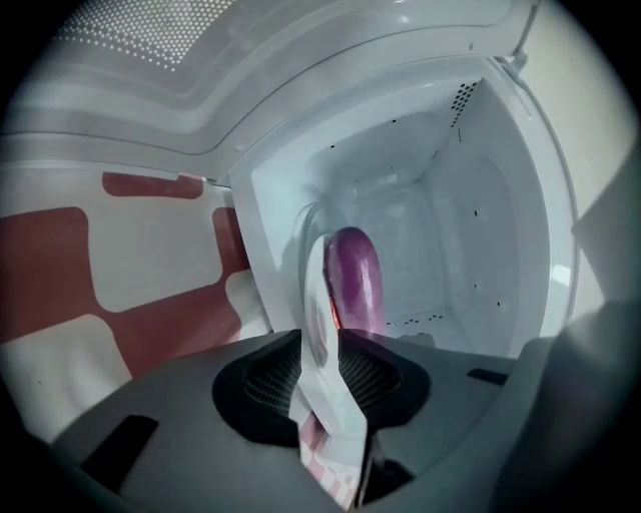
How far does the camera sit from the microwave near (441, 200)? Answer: It's about 21 cm away.
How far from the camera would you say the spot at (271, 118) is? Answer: Roughly 7 cm from the viewpoint.
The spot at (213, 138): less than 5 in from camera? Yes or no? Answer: Yes
